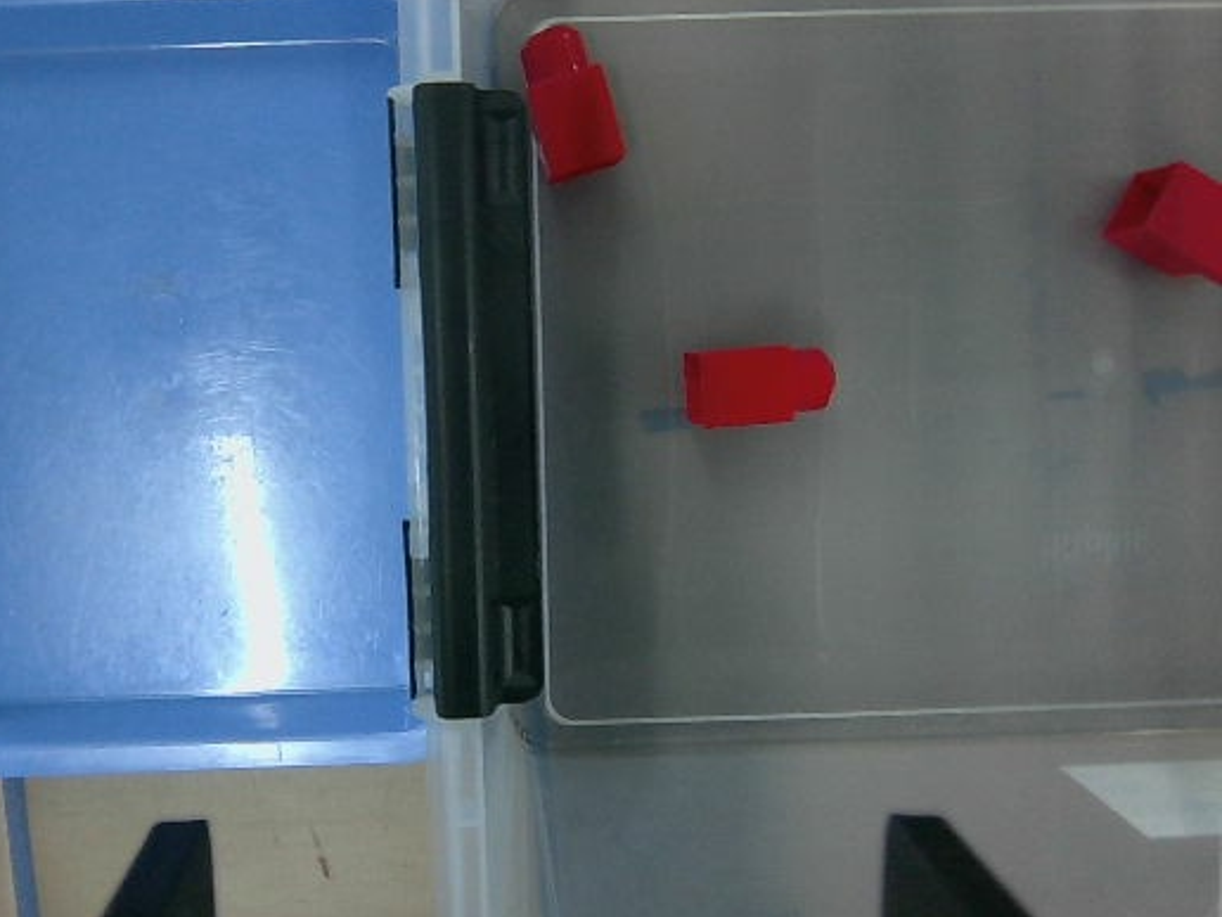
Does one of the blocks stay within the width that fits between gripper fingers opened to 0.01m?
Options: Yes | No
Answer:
No
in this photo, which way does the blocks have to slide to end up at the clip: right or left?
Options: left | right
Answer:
left
